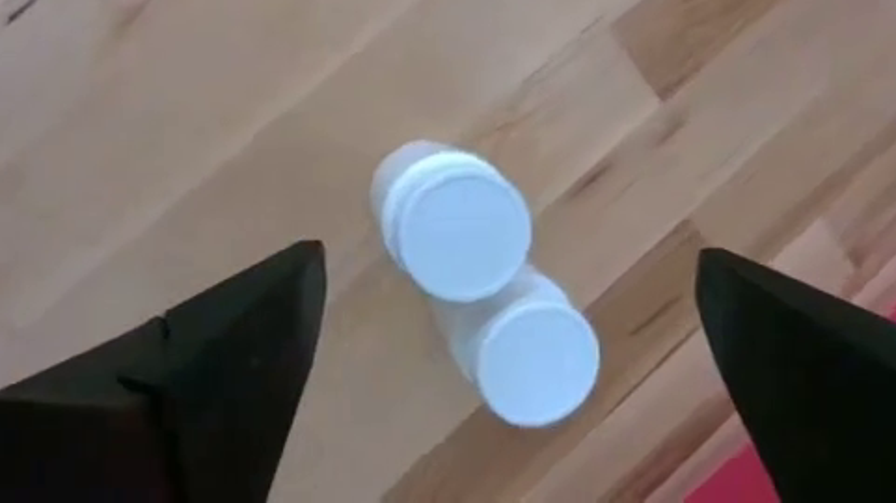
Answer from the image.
> how far ahead along the gripper direction is the largest bottle cap @ x=451, y=211
In cm, please. Digits only.
4.4
> Which side of the fingers is the largest bottle cap @ x=451, y=211 on, and how far over (cm)? Digits only. Positive means right.
-1.4
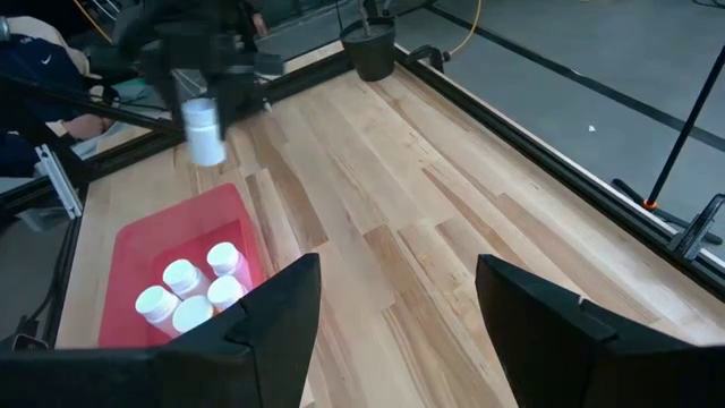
> how far ahead along the gripper direction is the white cap @ x=224, y=292
In cm, please. Digits only.
25.5
> Which side of the fingers is the white cap @ x=224, y=292 on, and how far over (cm)? Digits only. Use signs: + is right.
-17.3
